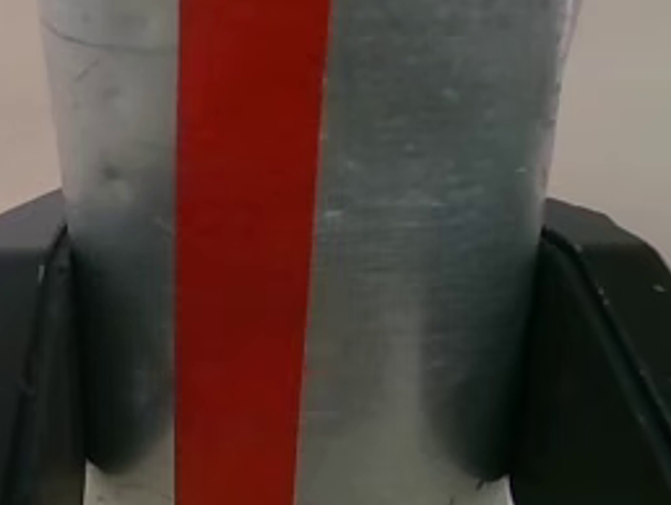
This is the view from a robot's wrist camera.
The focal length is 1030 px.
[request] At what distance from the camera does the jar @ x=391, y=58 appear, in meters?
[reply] 0.065m
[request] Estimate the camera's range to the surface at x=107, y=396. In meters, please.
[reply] 0.083m
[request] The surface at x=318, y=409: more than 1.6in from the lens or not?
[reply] yes
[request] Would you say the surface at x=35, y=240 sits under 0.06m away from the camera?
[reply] no
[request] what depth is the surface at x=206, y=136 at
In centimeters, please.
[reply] 6.3cm
